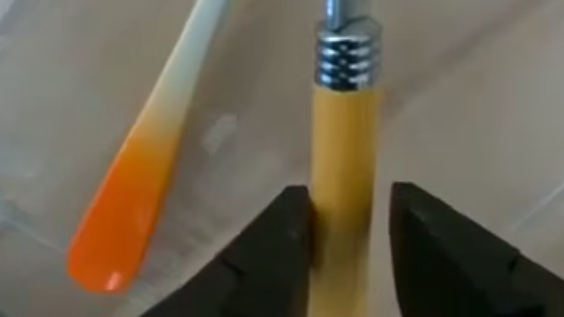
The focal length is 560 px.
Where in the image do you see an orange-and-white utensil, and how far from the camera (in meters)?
(175, 89), 0.112 meters

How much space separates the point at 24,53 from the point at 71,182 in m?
0.031

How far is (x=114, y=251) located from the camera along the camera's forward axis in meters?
0.117

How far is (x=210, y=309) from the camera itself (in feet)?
0.206

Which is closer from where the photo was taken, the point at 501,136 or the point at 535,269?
the point at 535,269

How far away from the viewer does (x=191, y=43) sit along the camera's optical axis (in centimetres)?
10.9

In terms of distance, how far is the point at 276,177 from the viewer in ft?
0.415

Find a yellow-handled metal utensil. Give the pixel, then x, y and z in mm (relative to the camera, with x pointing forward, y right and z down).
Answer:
(343, 131), at (92, 10, -5)

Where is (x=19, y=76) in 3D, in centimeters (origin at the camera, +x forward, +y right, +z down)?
(11.6, -5.4, -1.7)

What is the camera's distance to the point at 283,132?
121mm

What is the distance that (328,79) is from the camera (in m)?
0.090

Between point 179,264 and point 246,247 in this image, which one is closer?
point 246,247

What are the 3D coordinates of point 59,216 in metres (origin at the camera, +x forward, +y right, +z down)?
(0.134, -0.052, 0.013)

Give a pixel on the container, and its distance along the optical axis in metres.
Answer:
(4, 131), 0.122 metres

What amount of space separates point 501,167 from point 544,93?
19mm

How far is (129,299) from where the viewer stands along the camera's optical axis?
5.77 inches

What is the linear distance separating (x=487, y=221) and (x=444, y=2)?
0.055 metres

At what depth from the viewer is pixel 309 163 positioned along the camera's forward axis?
12.4cm

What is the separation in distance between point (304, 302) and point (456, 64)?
2.22 inches
